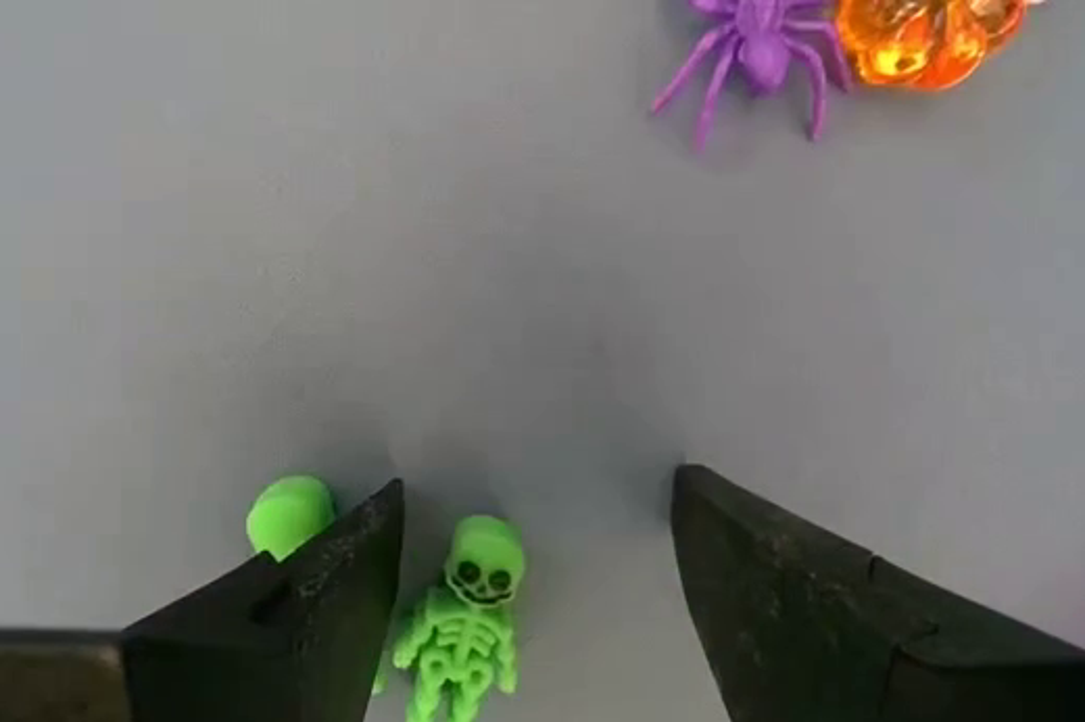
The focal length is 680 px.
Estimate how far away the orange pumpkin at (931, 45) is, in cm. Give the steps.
Actual size ≈ 2.1 cm
Endpoints: (844, 45), (1002, 45)
Size in the image = 1002 - 844 = 158 px
Depth = focal length · actual size / size in the image = 680 · 2.1 / 158 = 9.0 cm
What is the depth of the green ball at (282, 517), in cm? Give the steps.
Actual size ≈ 1.4 cm
Endpoints: (249, 541), (325, 486)
Size in the image = √((325 - 249)² + (541 - 486)²) = 94 px
Depth = focal length · actual size / size in the image = 680 · 1.4 / 94 = 10.1 cm
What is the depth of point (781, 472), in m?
0.110
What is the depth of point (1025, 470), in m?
0.110
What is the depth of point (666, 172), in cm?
10.1
